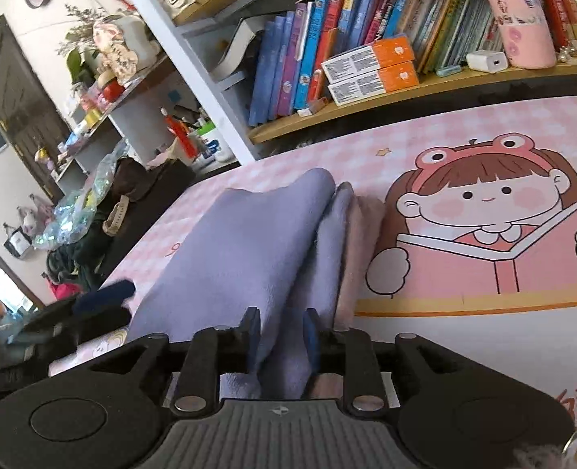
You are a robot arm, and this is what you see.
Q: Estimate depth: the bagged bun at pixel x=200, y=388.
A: I can't spot any bagged bun.
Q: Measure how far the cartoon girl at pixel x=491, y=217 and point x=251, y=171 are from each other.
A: Roughly 42.3 centimetres.
